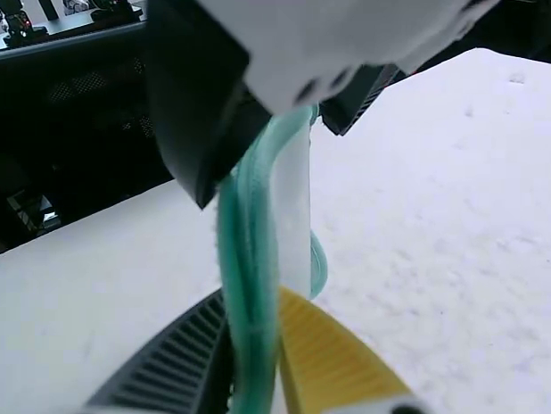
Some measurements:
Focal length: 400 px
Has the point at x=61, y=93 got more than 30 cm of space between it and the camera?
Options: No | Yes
Yes
